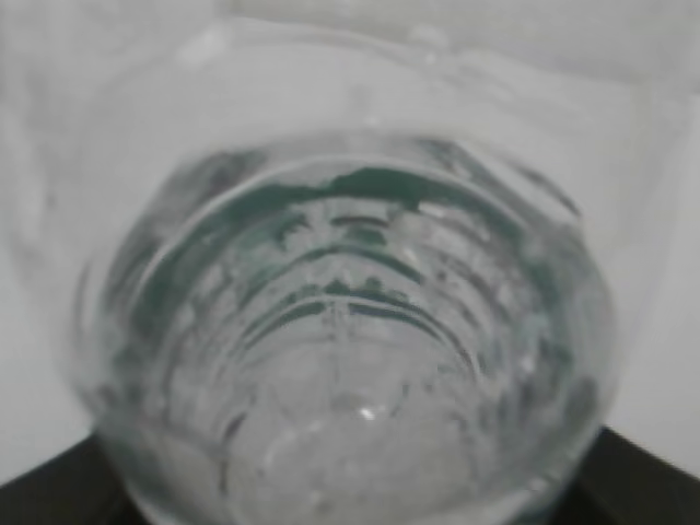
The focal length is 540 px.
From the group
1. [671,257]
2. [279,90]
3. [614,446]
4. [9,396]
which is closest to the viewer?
[614,446]

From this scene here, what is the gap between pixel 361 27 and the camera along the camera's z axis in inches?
13.99

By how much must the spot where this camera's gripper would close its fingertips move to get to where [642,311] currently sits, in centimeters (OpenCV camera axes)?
(12.1, 0.3, 10.2)

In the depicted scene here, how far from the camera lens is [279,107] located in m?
0.298

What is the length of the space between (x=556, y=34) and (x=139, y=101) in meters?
0.258

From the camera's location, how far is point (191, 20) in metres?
0.353

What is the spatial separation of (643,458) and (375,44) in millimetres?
314

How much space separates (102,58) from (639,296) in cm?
31.6

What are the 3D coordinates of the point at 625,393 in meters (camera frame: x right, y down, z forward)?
(0.098, 0.054, 0.195)

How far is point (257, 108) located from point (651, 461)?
26.3 centimetres

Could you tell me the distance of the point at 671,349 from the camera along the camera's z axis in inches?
8.21

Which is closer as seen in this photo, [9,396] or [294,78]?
[9,396]

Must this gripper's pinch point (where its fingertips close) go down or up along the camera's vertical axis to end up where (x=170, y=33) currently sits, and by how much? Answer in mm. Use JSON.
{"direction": "up", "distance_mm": 159}

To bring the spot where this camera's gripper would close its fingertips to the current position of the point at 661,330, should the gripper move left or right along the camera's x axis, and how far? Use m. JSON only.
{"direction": "right", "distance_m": 0.124}

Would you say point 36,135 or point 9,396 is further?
point 36,135

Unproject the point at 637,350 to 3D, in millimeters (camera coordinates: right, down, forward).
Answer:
(110, 41, 208)

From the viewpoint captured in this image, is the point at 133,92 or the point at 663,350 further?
the point at 133,92

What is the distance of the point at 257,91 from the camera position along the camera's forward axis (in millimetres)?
306

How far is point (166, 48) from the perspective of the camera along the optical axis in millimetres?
332

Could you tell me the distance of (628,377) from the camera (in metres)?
0.199

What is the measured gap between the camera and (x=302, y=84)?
0.314m

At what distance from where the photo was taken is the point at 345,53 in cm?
33.8

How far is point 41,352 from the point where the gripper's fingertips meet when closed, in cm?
14.9

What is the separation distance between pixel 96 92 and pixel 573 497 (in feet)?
1.012

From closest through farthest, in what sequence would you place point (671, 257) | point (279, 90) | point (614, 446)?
1. point (614, 446)
2. point (671, 257)
3. point (279, 90)

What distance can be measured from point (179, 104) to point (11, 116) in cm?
8.4

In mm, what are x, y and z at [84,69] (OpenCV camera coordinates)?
(-155, -101, 314)
